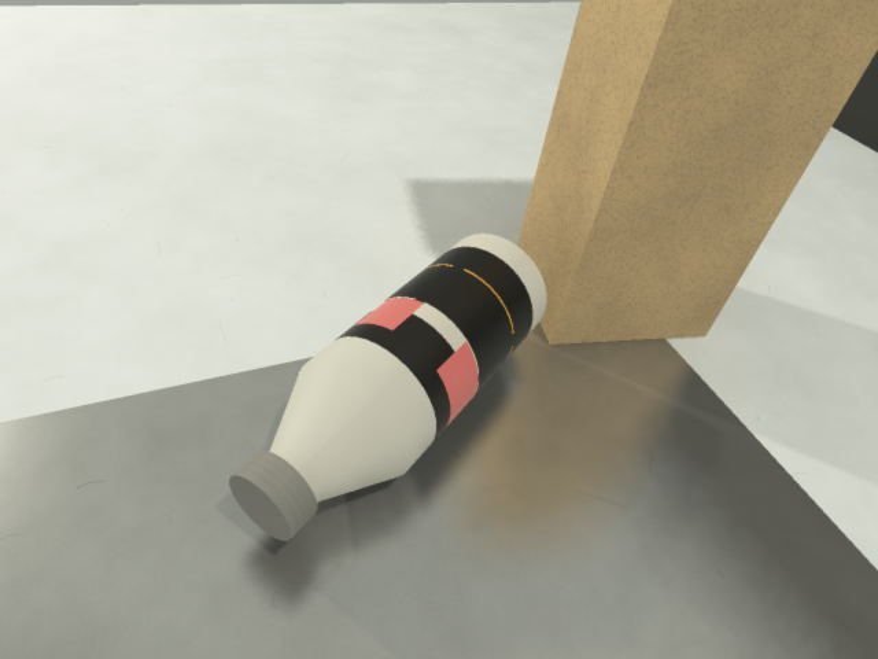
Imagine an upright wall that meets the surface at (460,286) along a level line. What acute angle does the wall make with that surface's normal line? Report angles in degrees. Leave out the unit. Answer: 4
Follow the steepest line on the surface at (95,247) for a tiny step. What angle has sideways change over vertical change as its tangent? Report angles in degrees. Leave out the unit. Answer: 90
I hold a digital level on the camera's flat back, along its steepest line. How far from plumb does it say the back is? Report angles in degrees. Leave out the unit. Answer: 43
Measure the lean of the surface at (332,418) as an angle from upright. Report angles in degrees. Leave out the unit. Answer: 62
